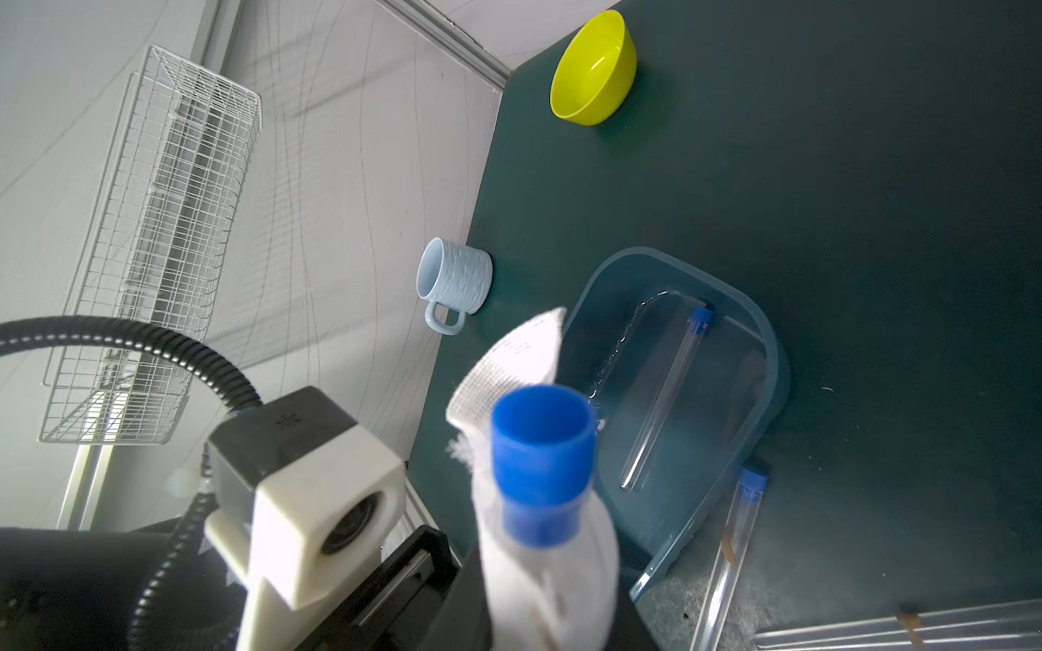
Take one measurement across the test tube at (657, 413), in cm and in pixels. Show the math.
True span ≈ 16.1 cm
Edges: (623, 490), (705, 307)
Span in pixels = √((705 - 623)² + (490 - 307)²) = 201 px
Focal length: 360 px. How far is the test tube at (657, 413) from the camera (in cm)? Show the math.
Distance = focal length · true span / span in pixels = 360 · 16.1 / 201 = 28.8 cm
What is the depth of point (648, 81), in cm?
41.3
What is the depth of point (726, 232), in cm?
30.5
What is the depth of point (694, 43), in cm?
37.6
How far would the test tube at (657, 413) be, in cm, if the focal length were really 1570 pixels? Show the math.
Distance = focal length · true span / span in pixels = 1570 · 16.1 / 201 = 125.8 cm
